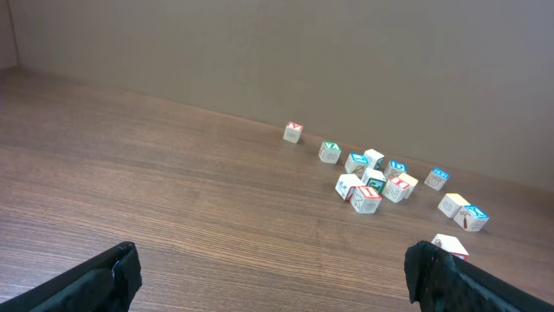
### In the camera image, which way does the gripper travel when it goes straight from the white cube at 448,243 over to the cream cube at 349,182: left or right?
left

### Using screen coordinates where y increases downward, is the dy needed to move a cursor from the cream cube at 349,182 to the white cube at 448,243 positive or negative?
positive

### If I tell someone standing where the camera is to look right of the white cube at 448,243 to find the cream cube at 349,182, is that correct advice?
no

